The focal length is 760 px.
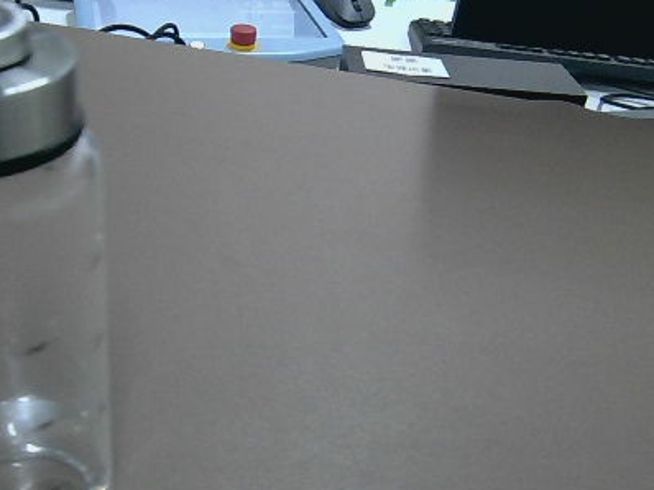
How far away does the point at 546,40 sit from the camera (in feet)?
2.057

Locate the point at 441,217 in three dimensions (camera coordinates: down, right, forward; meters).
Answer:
(-0.016, 0.066, 0.444)

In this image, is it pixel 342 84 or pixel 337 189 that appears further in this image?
pixel 342 84

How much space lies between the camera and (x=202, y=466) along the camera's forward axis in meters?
0.276

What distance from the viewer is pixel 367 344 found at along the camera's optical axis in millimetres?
345

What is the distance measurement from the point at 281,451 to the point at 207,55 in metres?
0.395

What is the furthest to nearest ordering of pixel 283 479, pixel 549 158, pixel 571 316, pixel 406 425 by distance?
pixel 549 158, pixel 571 316, pixel 406 425, pixel 283 479

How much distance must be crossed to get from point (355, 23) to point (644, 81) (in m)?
0.353

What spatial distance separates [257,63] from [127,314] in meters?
0.318

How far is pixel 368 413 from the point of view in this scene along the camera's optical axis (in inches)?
12.19

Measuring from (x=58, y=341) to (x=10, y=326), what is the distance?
0.014 meters

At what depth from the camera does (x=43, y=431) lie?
0.182 metres

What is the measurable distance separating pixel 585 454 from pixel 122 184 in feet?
0.900

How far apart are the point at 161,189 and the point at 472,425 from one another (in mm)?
218

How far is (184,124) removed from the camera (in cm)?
49.8

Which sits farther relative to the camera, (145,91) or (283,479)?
(145,91)

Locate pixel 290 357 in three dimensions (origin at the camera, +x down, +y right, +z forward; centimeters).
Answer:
(4.9, -1.6, 33.0)

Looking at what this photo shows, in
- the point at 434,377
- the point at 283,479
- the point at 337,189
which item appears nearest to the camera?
the point at 283,479

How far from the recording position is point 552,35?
0.625m

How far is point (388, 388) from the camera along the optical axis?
32.4cm

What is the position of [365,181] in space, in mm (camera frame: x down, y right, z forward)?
(-39, 23, 467)

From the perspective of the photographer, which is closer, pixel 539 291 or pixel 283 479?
pixel 283 479

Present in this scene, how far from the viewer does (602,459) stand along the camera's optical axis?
1.013 feet
